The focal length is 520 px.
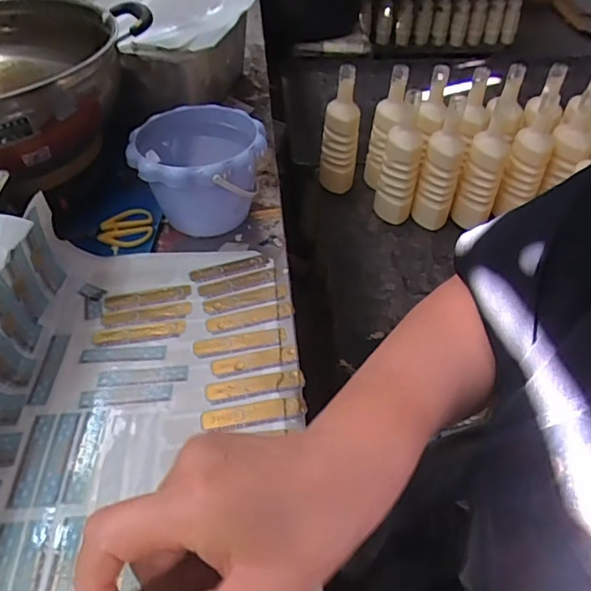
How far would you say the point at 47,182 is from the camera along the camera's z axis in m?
0.58

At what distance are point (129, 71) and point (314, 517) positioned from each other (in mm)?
683

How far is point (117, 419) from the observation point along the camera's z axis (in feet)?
1.50

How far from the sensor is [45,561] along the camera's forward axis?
38.4cm

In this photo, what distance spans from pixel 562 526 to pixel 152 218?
0.55 m

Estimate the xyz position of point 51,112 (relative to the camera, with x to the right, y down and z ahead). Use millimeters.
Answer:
(-242, -181, 512)

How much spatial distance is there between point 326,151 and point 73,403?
2.666 ft

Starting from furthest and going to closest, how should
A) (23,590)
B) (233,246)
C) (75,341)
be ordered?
(233,246), (75,341), (23,590)

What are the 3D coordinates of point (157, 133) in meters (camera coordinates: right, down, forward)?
(-0.179, -0.211, 0.671)

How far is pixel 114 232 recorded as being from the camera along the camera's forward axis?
0.63 metres

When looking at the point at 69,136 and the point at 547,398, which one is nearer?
the point at 547,398

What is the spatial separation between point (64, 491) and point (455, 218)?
882 millimetres

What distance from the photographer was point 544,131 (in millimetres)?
984

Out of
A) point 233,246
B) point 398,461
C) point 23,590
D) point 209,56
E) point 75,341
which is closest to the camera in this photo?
point 398,461

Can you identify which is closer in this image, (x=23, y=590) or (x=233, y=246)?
(x=23, y=590)

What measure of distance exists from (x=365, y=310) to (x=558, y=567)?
26.30 inches

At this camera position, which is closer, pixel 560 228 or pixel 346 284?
pixel 560 228

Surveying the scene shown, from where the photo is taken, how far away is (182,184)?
55.1 cm

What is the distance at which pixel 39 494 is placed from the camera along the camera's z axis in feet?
1.37

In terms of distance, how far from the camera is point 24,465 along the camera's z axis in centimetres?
43.2

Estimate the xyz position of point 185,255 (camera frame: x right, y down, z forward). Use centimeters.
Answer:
(-13.1, -4.7, 61.2)

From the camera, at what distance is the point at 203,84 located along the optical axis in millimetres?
773

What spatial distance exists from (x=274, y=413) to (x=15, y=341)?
0.26 metres
